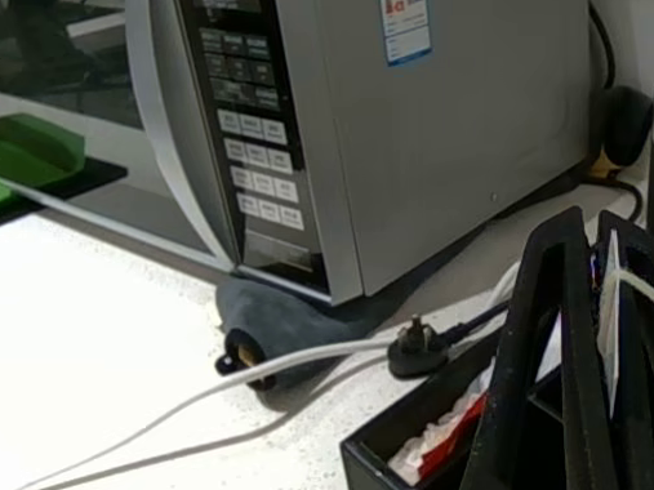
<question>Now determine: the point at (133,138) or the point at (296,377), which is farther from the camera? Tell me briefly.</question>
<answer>The point at (133,138) is further away.</answer>
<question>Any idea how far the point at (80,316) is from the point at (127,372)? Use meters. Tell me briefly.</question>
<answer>Somewhere around 0.11 m.</answer>
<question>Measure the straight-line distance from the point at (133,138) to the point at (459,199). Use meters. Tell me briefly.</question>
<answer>That's roughly 0.25 m.</answer>
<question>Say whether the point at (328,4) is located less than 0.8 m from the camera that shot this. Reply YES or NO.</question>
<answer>YES.</answer>
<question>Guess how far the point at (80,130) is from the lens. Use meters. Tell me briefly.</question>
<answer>It's roughly 0.74 m from the lens.</answer>
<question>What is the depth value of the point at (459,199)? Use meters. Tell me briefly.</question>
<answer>Close to 0.64 m.</answer>
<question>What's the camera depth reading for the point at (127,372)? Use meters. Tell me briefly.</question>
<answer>That's 0.61 m.</answer>
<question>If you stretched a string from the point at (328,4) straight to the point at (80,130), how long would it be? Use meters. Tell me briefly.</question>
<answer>roughly 0.30 m</answer>
